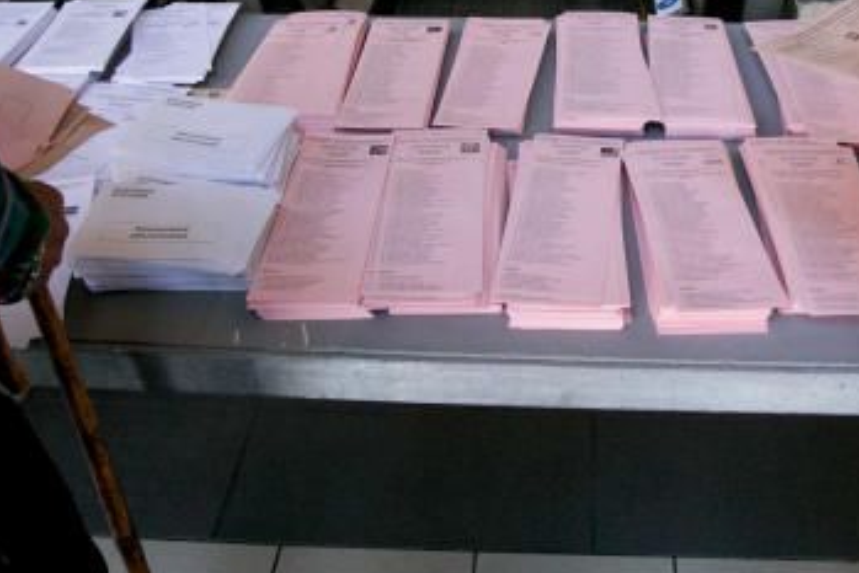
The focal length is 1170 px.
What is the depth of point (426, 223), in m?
1.521
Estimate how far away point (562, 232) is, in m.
1.495
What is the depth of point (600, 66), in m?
1.898
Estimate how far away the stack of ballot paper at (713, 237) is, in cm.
149.6
